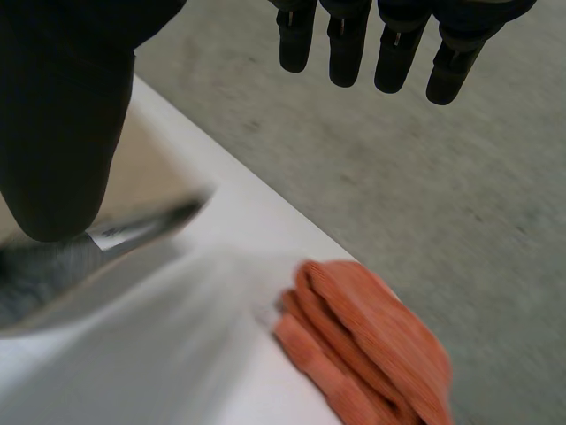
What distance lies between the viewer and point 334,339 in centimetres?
30.1

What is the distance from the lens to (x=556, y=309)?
642 millimetres

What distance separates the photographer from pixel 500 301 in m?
0.661

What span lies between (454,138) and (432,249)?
20.9 cm

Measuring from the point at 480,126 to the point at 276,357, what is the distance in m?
0.534

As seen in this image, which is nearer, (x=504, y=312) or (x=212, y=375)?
(x=212, y=375)

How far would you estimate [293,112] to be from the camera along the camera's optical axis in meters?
0.658

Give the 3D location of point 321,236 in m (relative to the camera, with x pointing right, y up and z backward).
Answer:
(0.079, -0.052, -0.664)

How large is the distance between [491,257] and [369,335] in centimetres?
47.8

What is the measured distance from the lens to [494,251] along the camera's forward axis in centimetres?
64.2

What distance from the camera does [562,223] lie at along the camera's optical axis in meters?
0.606

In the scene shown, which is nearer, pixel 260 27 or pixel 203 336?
pixel 203 336

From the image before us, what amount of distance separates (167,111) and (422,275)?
0.580m

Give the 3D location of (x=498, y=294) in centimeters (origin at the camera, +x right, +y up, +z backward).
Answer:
(41.6, -16.1, -65.9)

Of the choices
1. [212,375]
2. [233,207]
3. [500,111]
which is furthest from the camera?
[500,111]

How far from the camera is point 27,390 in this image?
164mm

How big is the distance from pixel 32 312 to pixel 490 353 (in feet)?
2.566

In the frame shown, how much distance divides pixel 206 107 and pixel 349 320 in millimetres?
532

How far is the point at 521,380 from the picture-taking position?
68.9 cm

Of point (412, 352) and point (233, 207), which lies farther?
point (233, 207)

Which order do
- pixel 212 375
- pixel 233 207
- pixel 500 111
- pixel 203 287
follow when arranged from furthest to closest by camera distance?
pixel 500 111
pixel 233 207
pixel 203 287
pixel 212 375

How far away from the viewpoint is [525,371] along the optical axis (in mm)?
683

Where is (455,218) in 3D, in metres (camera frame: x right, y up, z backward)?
(0.326, -0.016, -0.642)
